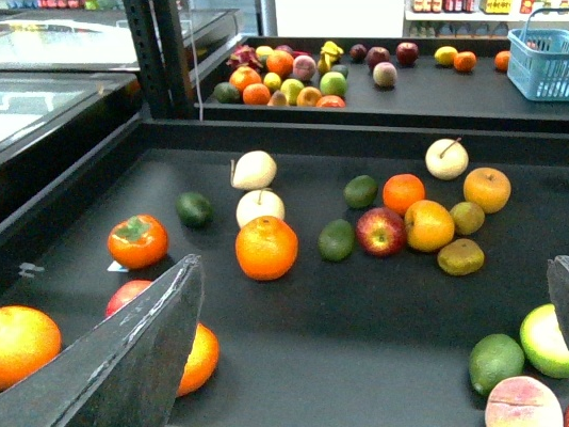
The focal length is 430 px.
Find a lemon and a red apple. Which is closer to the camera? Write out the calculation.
Lemon: pixel (445, 53), depth ~ 152.7 cm
Red apple: pixel (381, 230), depth ~ 68.5 cm
Depths: 68.5 < 152.7
Answer: red apple
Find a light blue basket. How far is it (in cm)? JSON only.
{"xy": [552, 59], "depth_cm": 118.7}
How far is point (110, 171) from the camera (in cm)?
90.4
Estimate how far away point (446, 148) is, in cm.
88.6
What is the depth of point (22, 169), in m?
0.747
